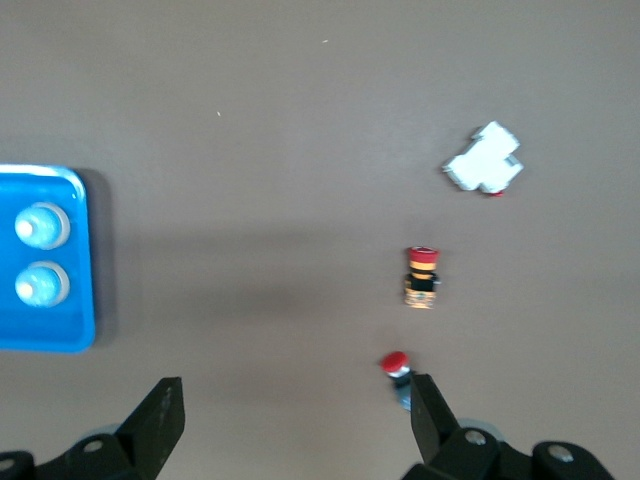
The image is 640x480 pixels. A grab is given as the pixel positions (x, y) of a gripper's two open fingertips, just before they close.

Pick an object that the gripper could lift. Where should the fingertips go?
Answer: [[399, 274], [442, 278]]

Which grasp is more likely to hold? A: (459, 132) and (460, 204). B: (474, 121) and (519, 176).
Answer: B

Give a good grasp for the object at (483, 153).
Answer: [[459, 142], [507, 188]]

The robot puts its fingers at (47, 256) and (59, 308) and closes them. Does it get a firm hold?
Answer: Yes

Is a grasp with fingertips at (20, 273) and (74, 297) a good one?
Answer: Yes

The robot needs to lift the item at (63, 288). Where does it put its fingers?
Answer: [[37, 254], [59, 310]]

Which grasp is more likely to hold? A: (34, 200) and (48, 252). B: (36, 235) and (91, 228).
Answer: A

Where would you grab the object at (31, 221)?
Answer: [[39, 196], [52, 254]]

